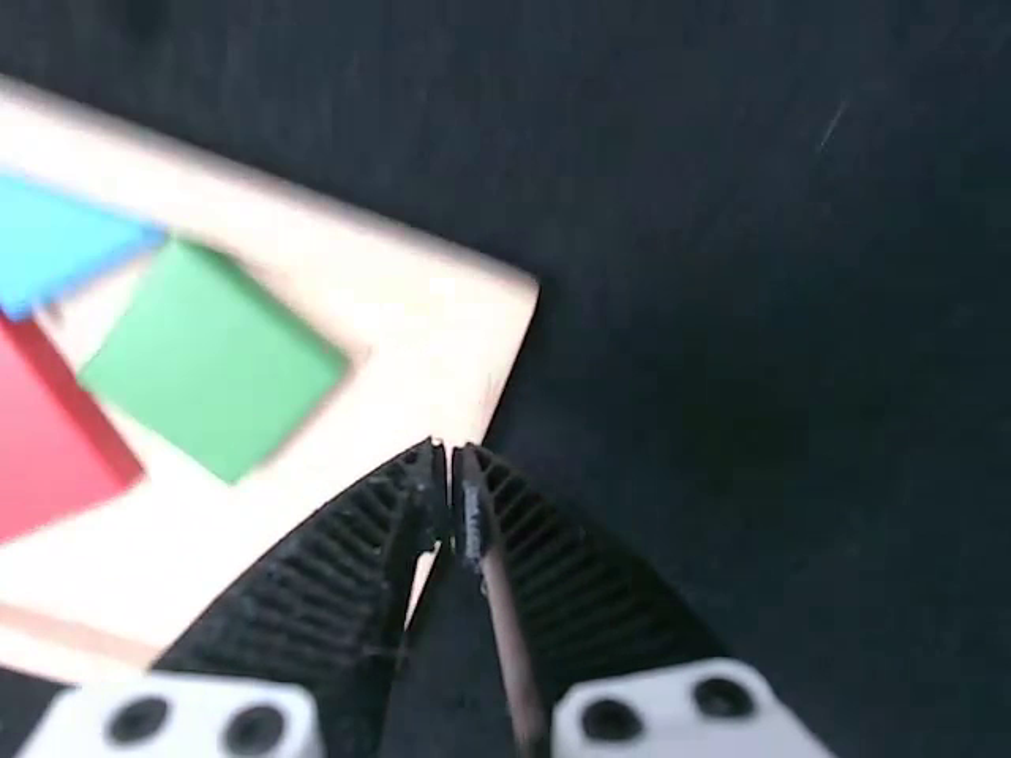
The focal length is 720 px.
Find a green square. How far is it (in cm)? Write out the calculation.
Location: (209, 362)
Edges: (129, 305), (301, 420)
Size in pixels = sqrt((301 - 129)^2 + (420 - 305)^2) = 207 px
Physical size: about 3.6 cm
Distance = focal length * physical size / size in pixels = 720 * 3.6 / 207 = 12.5 cm
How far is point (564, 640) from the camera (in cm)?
8.6
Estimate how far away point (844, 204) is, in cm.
12.4
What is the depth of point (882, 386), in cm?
13.8
